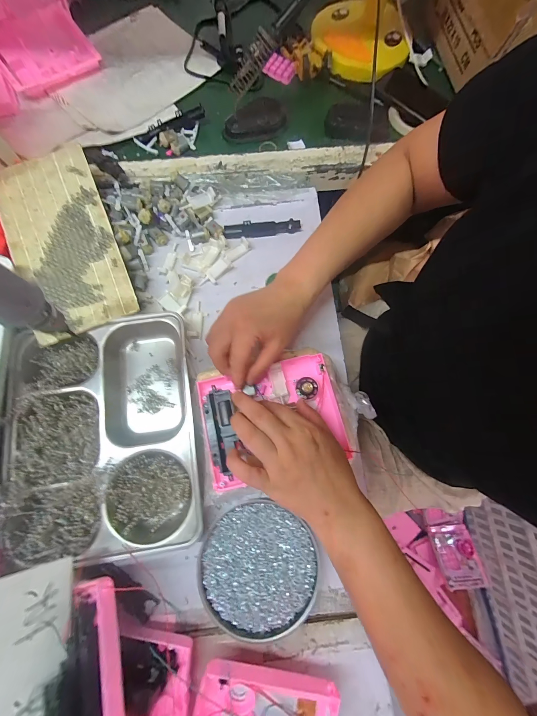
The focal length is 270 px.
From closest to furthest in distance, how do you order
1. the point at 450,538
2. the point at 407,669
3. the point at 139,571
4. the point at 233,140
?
the point at 407,669
the point at 139,571
the point at 233,140
the point at 450,538

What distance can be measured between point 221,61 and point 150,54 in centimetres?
15.9

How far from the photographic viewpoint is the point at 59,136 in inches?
17.92

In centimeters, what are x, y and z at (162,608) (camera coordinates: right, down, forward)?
(-12.4, 29.0, 31.0)

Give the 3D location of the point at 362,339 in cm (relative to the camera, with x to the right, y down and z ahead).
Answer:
(15.9, -3.1, 47.4)

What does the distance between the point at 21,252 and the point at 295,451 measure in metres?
0.435

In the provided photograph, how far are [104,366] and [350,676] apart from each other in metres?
0.457

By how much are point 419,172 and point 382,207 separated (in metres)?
0.047

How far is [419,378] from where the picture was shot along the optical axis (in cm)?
41.2

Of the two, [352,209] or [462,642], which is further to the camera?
[352,209]

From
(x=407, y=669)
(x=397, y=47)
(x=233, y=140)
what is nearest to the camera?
(x=407, y=669)

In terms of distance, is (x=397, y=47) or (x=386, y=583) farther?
(x=397, y=47)

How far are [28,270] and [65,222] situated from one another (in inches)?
3.21

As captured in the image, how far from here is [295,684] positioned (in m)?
0.260

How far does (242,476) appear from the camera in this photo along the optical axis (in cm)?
24.9

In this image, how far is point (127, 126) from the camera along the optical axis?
46.8 cm

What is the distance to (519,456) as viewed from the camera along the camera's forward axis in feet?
1.020

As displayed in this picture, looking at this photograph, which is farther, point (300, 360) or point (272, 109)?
point (272, 109)

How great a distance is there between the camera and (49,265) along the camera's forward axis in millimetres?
361

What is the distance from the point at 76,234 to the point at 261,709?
0.586 metres

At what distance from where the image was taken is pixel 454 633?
0.708ft

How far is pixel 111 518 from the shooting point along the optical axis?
0.990 feet

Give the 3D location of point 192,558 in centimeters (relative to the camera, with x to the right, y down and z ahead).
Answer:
(-9.3, 24.3, 32.5)
